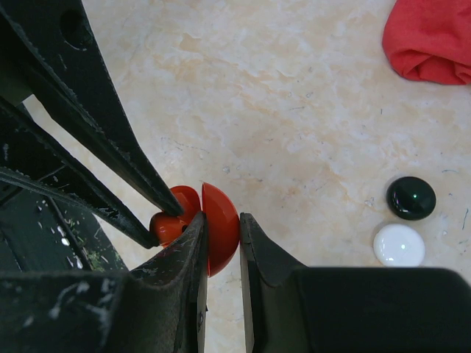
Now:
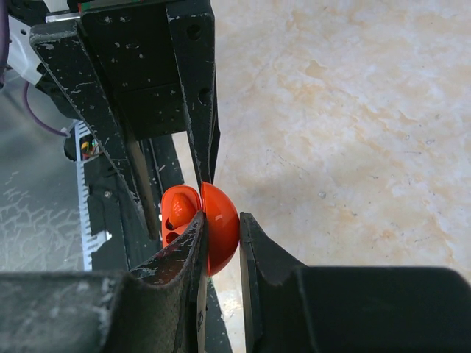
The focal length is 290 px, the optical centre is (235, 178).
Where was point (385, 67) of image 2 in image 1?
[255, 29]
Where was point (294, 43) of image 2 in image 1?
[161, 17]
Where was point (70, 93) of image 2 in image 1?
moved
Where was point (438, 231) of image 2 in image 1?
[332, 175]
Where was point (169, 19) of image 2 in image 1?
moved
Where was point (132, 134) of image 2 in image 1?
moved
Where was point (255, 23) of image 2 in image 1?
[113, 0]
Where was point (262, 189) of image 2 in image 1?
[166, 180]
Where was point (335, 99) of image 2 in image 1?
[217, 70]
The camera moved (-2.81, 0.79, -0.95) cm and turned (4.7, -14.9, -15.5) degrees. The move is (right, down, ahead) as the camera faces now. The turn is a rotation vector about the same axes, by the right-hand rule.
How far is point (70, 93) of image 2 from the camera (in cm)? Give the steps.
Same point in image 1: it moved, so can't triangulate
Depth ≈ 14.0 cm
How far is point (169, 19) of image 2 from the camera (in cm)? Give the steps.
Same point in image 1: it moved, so can't triangulate
Depth ≈ 12.9 cm
